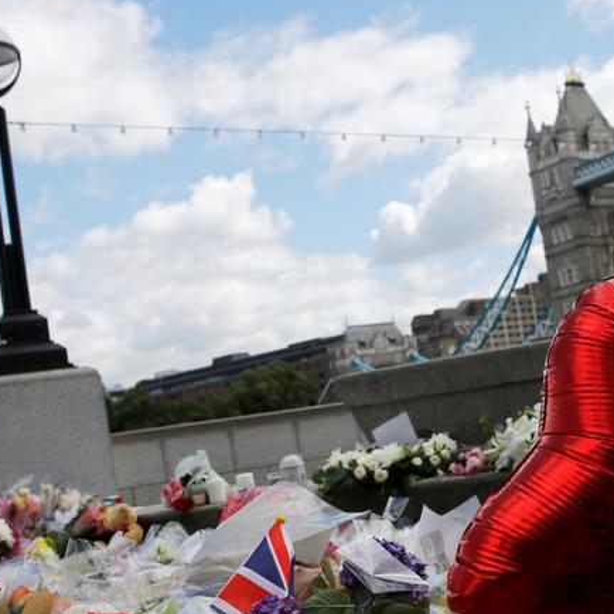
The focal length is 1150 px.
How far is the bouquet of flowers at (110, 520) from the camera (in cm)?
457.0
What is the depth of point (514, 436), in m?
4.703
